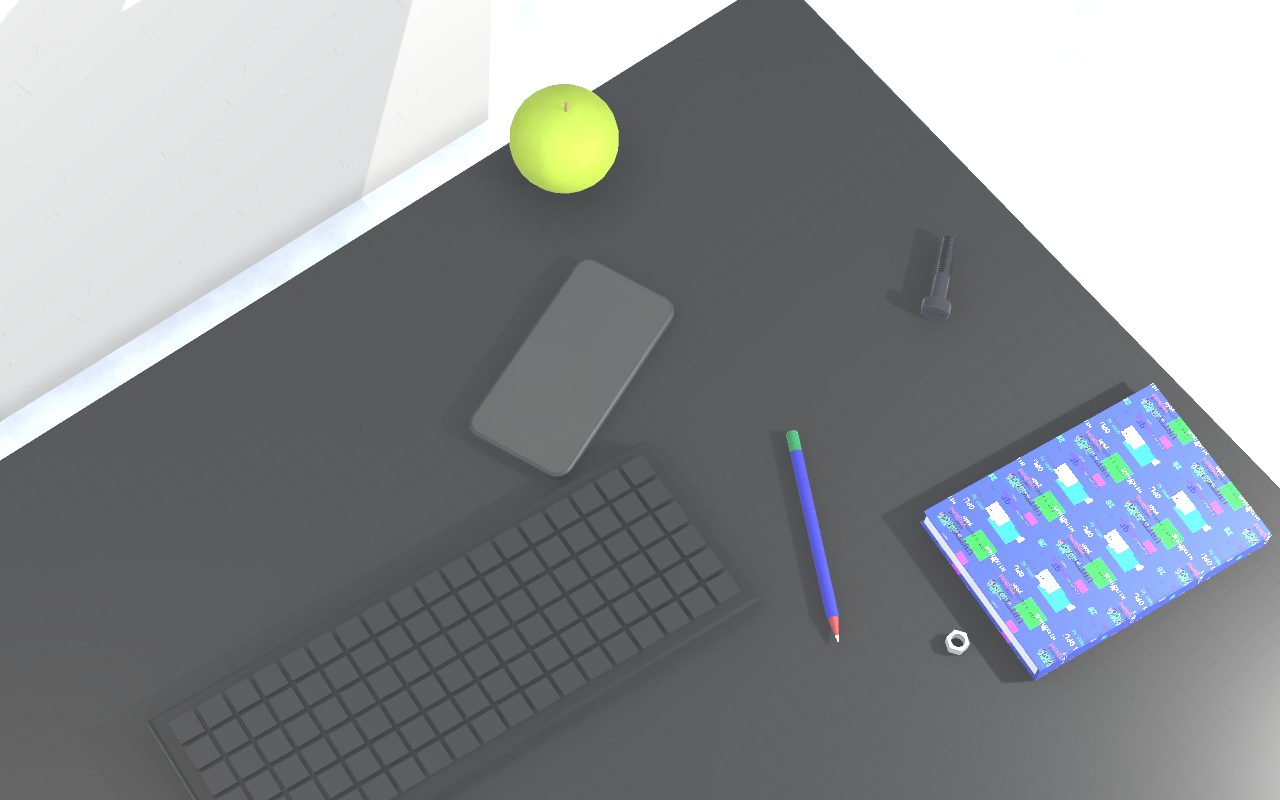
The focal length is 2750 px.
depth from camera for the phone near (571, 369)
1.77 metres
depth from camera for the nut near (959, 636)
1.71 metres
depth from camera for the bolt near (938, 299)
1.80 metres
